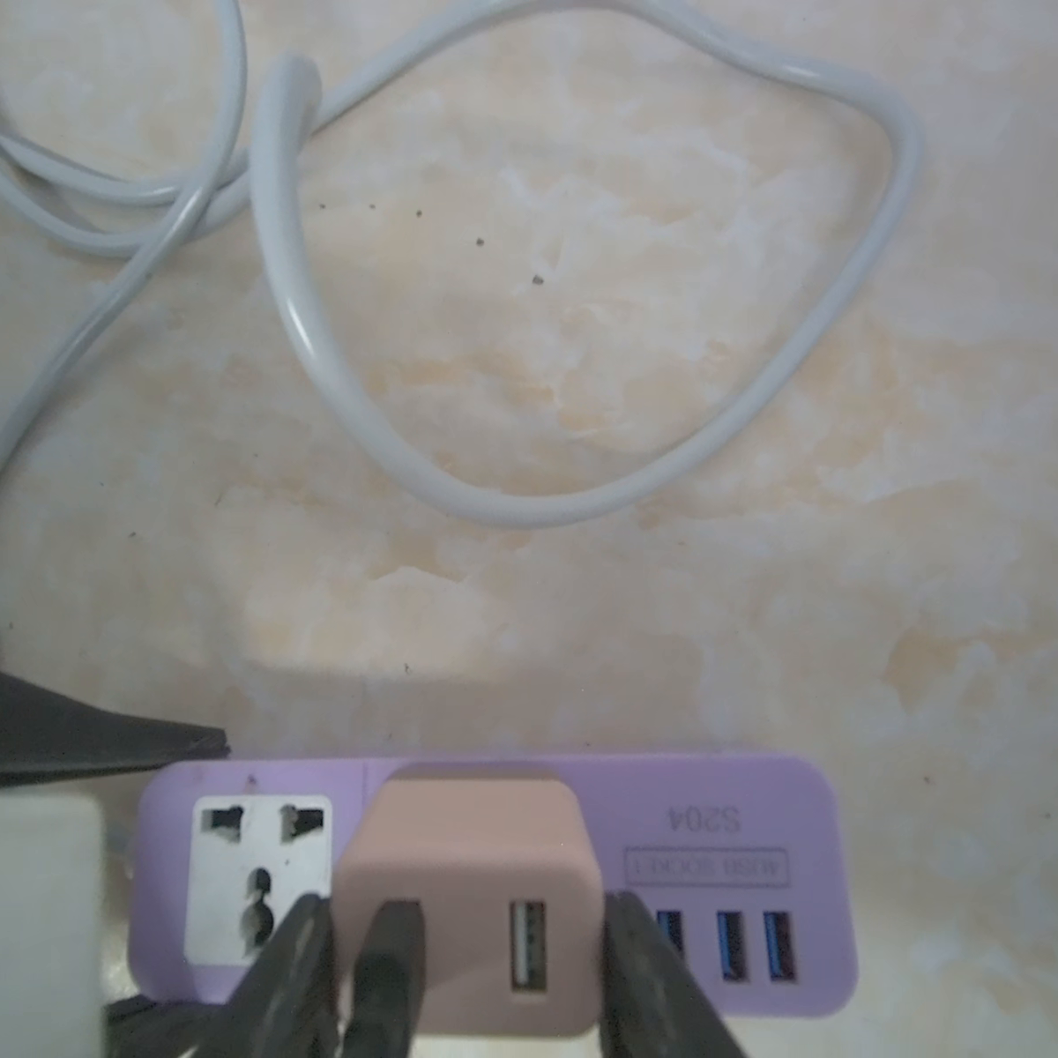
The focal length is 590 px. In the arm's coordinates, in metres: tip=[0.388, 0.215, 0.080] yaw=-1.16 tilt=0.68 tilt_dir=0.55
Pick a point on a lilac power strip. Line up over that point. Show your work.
Lilac power strip: pixel (727, 808)
Spot straight below the gripper: (470, 892)
Offset right in the image ~ 0.047 m
Offset up in the image ~ 0.009 m
Image right, in the arm's axes = (cos(yaw), sin(yaw)) = (cos(-1.16), sin(-1.16)) = (0.399, -0.917)
Image up, in the arm's axes = (-sin(yaw), cos(yaw)) = (0.917, 0.399)
Move = offset right * image right + offset up * image up = 0.047 * (0.399, -0.917) + 0.009 * (0.917, 0.399) = (0.027, -0.040) m
Target = tip + move = (0.388, 0.215) + (0.027, -0.040) = (0.415, 0.175) m
Length of the move = sqrt(0.027**2 + (-0.040)**2) = 0.048 m
Already lined up (within 0.02 m)? 0.048 >= 0.02, so no
